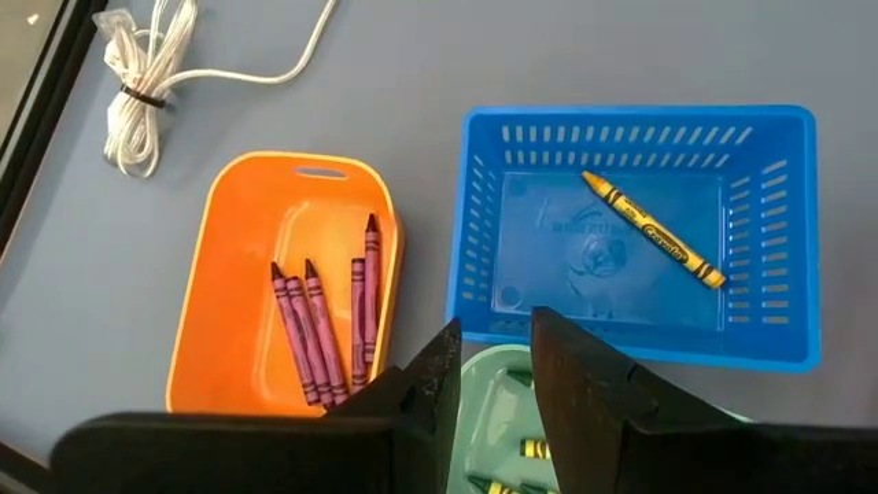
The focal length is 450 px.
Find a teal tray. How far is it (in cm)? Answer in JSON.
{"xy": [511, 446], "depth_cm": 24.2}
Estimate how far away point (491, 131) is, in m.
0.226
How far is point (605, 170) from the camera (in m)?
0.253
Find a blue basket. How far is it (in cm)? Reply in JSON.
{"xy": [638, 221], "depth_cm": 24.1}
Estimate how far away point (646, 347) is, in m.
0.190
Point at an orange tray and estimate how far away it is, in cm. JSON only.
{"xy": [254, 261], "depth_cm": 27.0}
